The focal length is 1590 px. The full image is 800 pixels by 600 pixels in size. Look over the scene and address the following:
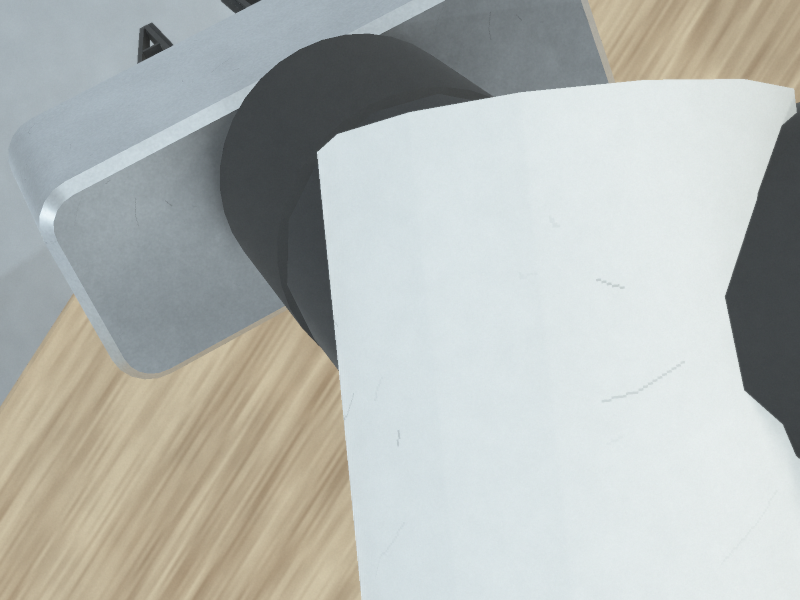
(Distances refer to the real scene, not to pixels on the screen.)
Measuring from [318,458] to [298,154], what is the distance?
0.311 metres

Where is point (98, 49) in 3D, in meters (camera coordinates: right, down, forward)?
(-0.274, -0.228, 1.449)

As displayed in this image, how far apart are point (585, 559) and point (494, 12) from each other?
0.580ft

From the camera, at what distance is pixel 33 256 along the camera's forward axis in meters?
1.440

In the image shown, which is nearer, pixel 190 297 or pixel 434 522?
pixel 434 522

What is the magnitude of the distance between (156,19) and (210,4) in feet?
0.167

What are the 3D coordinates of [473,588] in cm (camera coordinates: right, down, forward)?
(1.1, 4.2, 23.4)

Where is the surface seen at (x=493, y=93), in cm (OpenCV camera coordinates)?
(2.2, -4.9, 37.8)

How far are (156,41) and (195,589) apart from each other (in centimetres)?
22.8

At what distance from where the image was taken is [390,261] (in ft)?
0.798

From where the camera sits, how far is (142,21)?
1.450 metres

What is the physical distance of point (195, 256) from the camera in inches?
14.45

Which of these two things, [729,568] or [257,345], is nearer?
[729,568]

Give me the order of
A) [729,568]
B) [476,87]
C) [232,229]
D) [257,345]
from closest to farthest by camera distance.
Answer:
[729,568] < [476,87] < [232,229] < [257,345]

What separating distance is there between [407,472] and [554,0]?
6.59 inches

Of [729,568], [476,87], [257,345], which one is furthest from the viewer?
[257,345]

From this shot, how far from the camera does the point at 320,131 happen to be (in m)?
0.317

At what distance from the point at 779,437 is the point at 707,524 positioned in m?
0.018

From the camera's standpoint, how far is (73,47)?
57.06 inches

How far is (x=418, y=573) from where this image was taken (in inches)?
9.51

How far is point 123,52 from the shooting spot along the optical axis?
1449 millimetres

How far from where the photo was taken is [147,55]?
48.4cm
